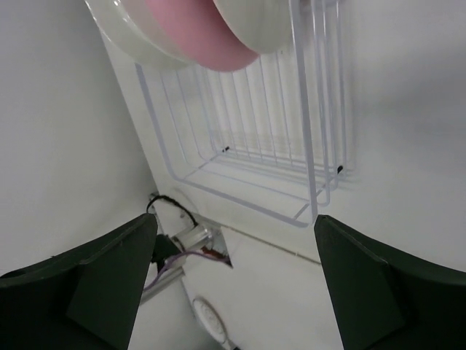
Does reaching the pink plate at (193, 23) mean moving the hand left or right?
left
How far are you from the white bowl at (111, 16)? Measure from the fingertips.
about 29.0 cm
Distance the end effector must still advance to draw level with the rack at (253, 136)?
about 28.5 cm
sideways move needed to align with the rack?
3.0 cm to the right
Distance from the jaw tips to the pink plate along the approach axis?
about 14.8 cm
